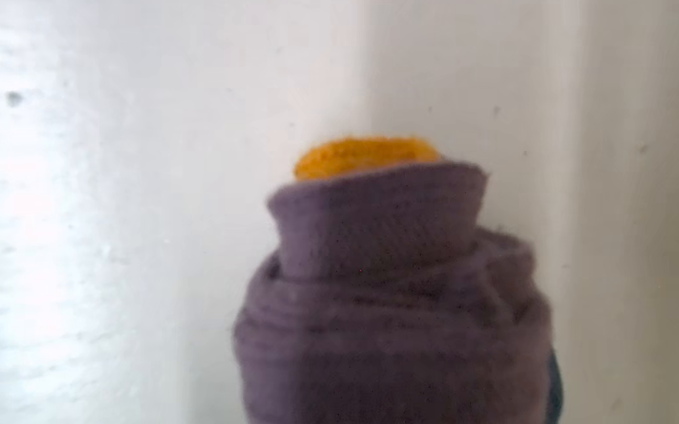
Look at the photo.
point (37, 365) depth value (inches) = 3.6
measured depth of point (675, 33) (inches) = 4.6
range offset point (624, 190) behind point (121, 382) (inches) = 0.9
point (148, 349) camera distance (inches) = 3.7
true distance point (575, 266) to point (37, 365) (inches) = 5.0
